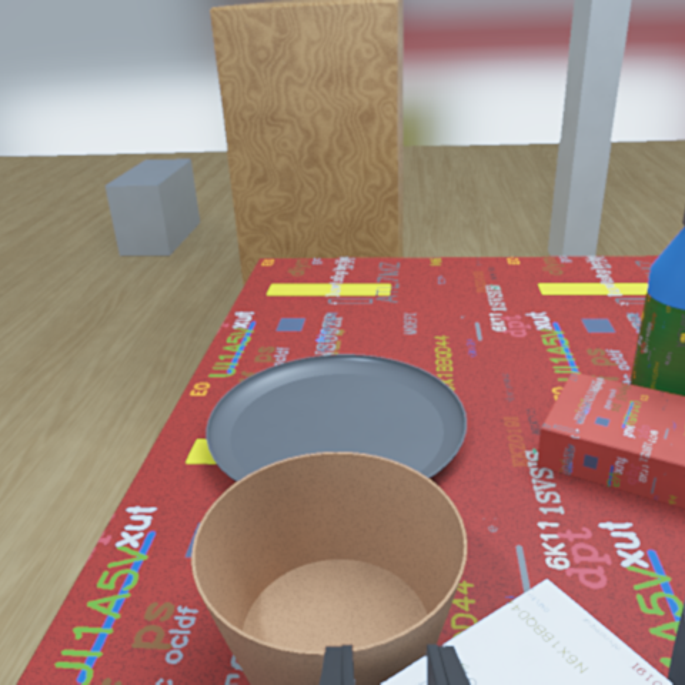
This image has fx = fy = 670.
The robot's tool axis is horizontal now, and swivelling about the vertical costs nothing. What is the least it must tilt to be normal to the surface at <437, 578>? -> 12 deg
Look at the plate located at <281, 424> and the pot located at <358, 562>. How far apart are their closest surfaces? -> 3.3 cm
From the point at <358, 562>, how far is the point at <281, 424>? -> 14.2 cm
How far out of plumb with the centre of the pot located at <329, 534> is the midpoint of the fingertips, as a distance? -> 12.9 cm
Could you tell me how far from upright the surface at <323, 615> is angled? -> 90 deg
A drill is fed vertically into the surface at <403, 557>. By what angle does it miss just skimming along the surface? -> 13 deg
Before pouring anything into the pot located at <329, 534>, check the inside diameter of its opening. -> 11.3 cm
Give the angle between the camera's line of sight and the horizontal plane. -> 28 deg
